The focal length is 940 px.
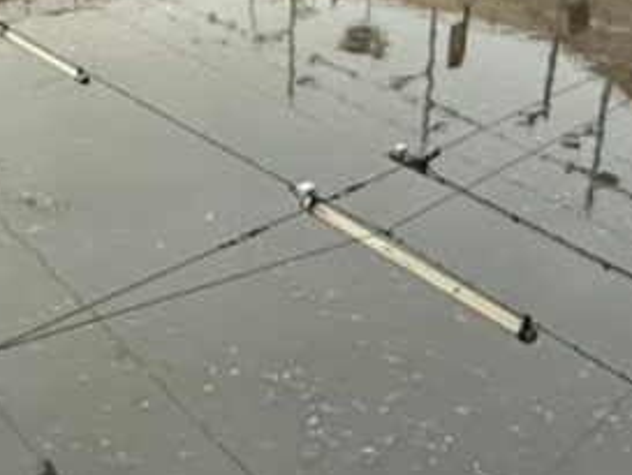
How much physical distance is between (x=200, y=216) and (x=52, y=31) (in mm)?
6989

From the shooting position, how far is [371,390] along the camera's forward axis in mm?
7368

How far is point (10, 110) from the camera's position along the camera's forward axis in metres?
12.0

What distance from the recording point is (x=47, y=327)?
7993 mm

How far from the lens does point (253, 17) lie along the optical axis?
52.0 ft

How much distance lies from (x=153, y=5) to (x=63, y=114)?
5.22 metres

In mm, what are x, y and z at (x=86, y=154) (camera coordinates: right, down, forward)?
(-2629, -987, 10888)

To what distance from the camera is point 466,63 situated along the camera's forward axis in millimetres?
13999

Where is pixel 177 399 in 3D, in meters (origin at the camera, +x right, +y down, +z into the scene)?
(-1.03, 1.18, 7.21)

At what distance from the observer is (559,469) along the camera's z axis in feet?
21.8

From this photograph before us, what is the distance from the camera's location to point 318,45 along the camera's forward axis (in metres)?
14.5

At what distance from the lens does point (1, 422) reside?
7010mm

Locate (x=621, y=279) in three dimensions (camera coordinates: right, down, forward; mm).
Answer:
(2775, 357, 8562)

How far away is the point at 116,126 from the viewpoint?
1162 cm
